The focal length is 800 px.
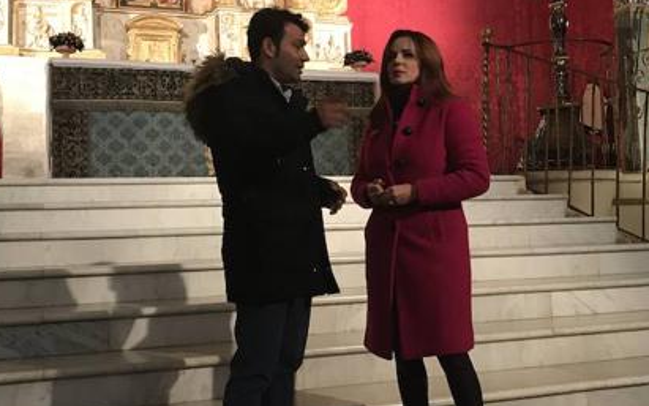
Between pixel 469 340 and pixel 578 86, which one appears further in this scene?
pixel 578 86

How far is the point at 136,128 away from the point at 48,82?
0.66 metres

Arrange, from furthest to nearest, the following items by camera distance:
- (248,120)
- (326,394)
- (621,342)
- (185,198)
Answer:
(185,198)
(621,342)
(326,394)
(248,120)

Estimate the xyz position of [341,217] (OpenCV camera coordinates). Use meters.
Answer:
(0.09, 0.07, 4.06)

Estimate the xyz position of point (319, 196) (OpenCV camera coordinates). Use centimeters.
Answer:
(-1, -2, 220)

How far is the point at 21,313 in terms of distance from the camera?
2.78 metres

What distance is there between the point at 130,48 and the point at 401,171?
4.87 m

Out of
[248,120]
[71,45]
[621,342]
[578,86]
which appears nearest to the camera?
[248,120]

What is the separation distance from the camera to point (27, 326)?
2725 millimetres

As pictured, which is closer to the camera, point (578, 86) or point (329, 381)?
point (329, 381)

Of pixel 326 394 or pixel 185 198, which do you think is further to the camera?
pixel 185 198

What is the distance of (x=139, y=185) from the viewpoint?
4188mm

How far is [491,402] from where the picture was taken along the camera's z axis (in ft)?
8.95

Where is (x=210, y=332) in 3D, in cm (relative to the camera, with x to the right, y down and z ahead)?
(-42, 47, 295)

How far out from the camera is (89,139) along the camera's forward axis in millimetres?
5541

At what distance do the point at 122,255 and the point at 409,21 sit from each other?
5.54 meters

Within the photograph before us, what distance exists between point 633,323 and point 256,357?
196cm

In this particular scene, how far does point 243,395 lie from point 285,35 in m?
0.92

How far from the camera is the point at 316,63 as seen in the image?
690 cm

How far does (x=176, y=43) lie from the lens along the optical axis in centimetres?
665

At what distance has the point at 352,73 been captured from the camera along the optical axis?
609 cm

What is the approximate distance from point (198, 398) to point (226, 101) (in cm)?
115

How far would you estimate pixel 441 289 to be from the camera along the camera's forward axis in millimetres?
2111
